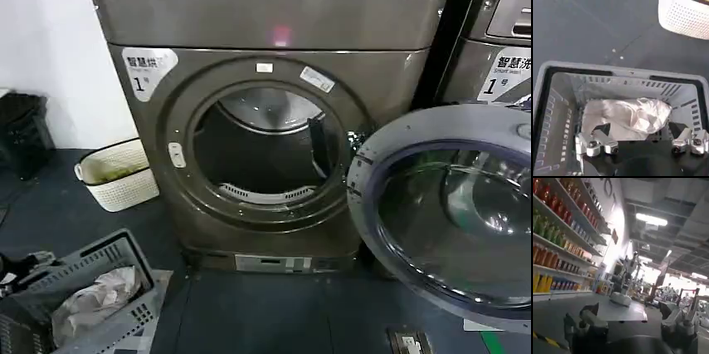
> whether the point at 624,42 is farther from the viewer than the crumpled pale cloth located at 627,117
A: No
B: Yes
B
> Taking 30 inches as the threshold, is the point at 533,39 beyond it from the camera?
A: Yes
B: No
B
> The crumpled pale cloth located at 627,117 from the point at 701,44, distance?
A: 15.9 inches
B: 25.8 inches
A
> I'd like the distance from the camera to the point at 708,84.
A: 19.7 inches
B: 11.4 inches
A
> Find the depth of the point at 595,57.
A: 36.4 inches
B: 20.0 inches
B
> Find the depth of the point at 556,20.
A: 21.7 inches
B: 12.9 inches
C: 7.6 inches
A
